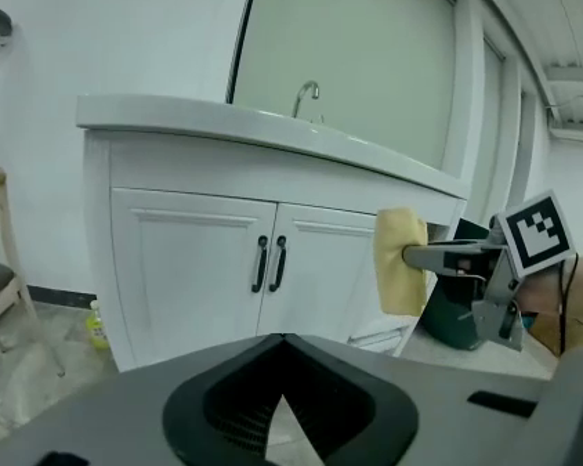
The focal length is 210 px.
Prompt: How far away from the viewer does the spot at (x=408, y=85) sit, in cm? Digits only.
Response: 109.8

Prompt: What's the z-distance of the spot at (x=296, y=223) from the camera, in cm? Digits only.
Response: 40.4

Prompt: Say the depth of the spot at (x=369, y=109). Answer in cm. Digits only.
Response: 105.7

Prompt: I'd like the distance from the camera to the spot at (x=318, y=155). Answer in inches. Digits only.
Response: 14.3

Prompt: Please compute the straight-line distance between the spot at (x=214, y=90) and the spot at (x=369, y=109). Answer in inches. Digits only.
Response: 33.5

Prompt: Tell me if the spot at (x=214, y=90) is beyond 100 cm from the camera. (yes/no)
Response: no

